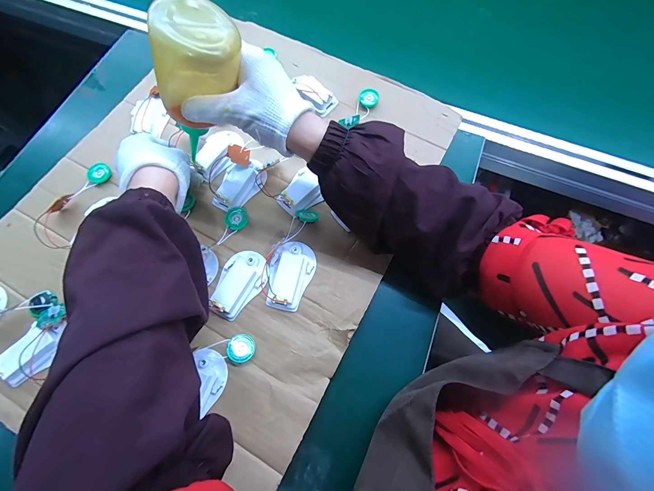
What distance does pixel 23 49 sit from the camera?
1.20m

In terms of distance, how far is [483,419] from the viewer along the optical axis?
0.24 m

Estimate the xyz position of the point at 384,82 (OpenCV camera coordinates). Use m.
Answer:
(0.085, -0.241, 0.439)

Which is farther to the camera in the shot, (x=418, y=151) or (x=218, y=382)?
(x=418, y=151)

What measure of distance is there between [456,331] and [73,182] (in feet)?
2.04

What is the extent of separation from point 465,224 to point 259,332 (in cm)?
24.2

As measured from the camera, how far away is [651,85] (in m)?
0.99

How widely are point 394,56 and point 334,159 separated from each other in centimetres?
135.3

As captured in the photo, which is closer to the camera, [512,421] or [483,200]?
[512,421]

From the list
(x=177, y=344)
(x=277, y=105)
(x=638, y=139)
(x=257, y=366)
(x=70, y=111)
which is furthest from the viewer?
(x=638, y=139)

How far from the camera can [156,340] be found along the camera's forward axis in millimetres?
196

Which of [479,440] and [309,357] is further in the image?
[309,357]

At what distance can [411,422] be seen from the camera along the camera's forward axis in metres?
0.23

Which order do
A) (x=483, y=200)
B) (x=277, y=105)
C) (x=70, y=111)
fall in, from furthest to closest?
(x=70, y=111)
(x=483, y=200)
(x=277, y=105)

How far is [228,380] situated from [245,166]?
0.824ft

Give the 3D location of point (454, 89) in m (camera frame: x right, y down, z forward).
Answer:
(0.595, -0.726, 1.380)

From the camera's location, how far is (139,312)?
197 mm

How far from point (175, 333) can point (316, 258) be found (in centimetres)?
17.7

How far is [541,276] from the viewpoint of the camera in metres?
0.24

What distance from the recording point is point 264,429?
29.1 centimetres

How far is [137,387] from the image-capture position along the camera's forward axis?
6.51 inches

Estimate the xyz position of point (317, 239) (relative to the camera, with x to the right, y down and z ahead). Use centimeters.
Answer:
(-1.1, -0.7, 36.6)

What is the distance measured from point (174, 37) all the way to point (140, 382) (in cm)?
22.9
